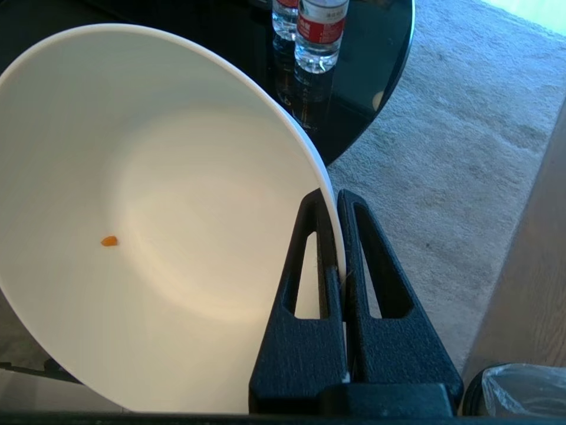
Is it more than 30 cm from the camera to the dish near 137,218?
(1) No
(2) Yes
(1)
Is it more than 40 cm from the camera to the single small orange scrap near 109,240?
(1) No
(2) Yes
(1)
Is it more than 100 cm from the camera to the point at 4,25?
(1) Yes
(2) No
(2)
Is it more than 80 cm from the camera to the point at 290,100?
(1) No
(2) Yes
(1)
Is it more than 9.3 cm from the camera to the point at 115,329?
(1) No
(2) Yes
(2)
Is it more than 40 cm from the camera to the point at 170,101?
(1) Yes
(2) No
(2)
